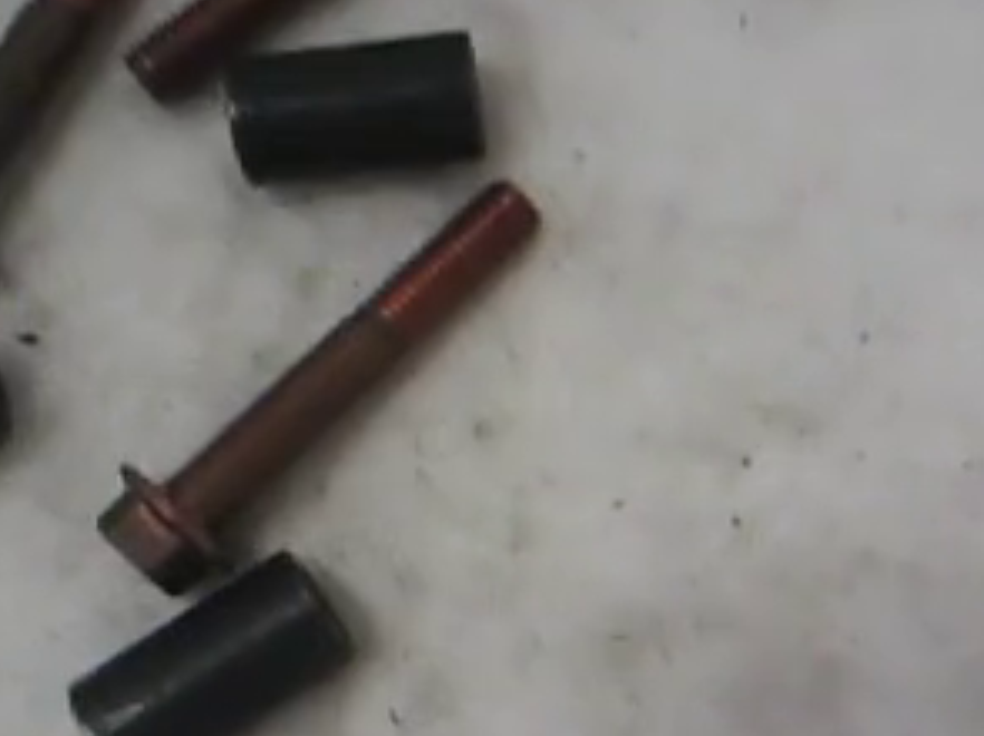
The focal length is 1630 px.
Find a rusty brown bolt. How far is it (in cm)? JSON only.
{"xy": [165, 530], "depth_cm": 21.5}
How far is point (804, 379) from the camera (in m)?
0.236
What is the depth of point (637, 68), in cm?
24.2
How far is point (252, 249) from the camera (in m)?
0.236
